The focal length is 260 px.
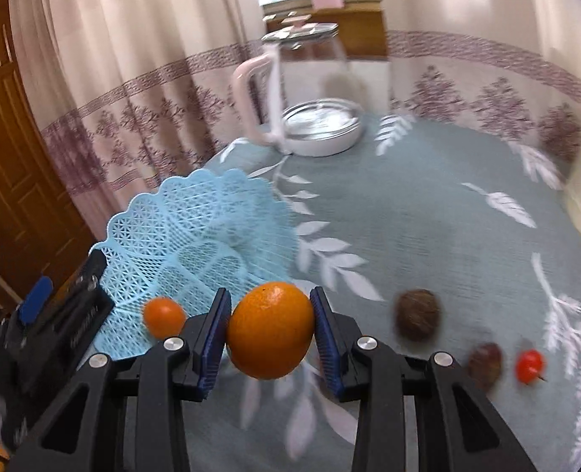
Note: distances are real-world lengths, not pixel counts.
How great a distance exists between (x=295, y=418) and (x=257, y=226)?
7.03 inches

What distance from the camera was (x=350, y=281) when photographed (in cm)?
22.6

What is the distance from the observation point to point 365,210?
28.0 cm

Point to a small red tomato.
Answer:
(530,365)

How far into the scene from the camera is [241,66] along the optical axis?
27.9cm

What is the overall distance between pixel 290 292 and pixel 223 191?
0.646 ft

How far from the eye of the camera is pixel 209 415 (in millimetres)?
158

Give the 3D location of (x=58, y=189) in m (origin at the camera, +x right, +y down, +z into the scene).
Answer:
(-1.467, -0.286, 1.140)

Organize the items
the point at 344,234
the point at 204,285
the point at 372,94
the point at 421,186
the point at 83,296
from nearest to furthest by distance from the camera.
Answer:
the point at 83,296
the point at 204,285
the point at 344,234
the point at 421,186
the point at 372,94

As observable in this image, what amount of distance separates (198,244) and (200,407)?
6.88 inches

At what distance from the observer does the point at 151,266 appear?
0.261m

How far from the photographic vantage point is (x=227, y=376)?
182 mm

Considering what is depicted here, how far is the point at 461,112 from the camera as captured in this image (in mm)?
399

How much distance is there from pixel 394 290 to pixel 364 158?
0.696 ft

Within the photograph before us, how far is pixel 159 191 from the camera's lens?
0.269 meters

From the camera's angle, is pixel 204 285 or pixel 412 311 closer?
pixel 412 311

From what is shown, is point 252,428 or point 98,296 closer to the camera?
point 98,296

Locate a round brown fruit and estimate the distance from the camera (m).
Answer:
(417, 314), 0.174 m

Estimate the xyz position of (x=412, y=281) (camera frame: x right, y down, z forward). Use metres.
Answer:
(0.110, 0.041, 0.213)
